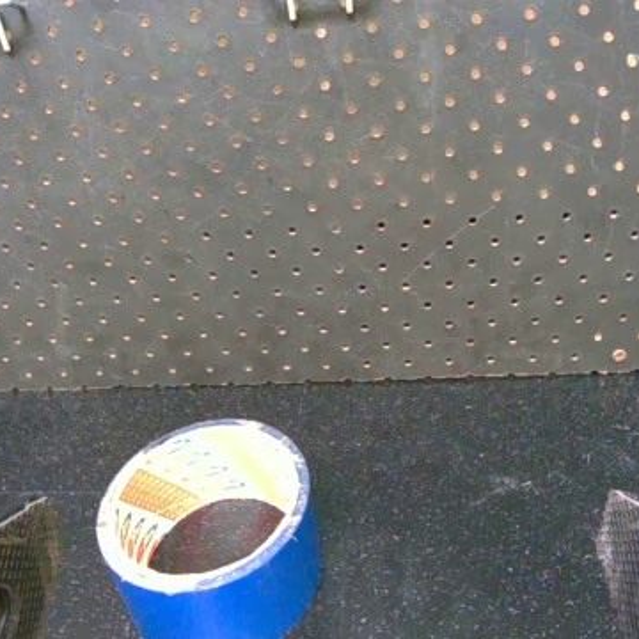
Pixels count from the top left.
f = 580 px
Q1. From the fingertips, how would one move along the gripper's axes to arrive at the tape roll at column 208, row 513 (cm)? No need to be exact. Say it as you would aloud.
A1. left: six centimetres, down: fifteen centimetres, forward: fourteen centimetres

Q2. Estimate the camera's range to the pegboard at column 215, row 194. I need it in cm. No need to be exact. Say it as you would aloud.
A2. thirty-three centimetres

Q3. The gripper needs to line up with the pegboard at column 215, row 194; what side-to-side move does that take (cm)? No need to be exact. Say it as you would aloud.
A3. left: seven centimetres

